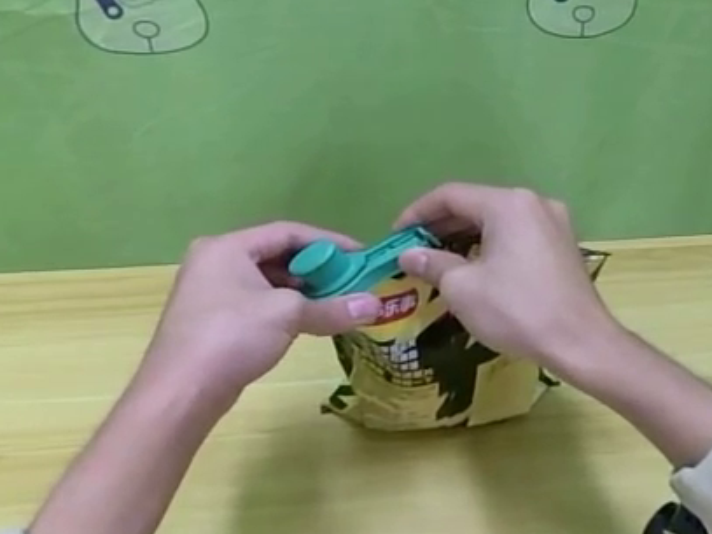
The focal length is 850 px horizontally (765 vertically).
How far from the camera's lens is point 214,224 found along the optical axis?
29.45 inches

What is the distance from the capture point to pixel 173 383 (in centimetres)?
39.9

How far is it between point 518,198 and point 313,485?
0.28 meters

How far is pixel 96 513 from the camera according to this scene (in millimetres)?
379

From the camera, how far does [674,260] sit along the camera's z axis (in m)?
0.72

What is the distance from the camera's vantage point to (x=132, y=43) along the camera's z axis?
623 mm

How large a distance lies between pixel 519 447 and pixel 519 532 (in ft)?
0.23

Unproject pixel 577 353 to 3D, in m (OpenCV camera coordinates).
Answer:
(0.097, 0.042, 0.364)

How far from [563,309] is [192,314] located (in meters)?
0.17

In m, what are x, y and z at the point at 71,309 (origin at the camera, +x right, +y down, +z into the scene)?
(-0.211, 0.033, 0.695)

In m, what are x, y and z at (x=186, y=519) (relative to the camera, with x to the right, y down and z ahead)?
(-0.102, 0.174, 0.579)

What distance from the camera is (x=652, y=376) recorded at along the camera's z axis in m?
0.35

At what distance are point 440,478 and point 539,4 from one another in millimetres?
376

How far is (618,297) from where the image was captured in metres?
0.69

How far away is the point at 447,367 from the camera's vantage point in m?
0.53

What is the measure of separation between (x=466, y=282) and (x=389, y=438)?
0.24 metres

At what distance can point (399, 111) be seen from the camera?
2.175ft
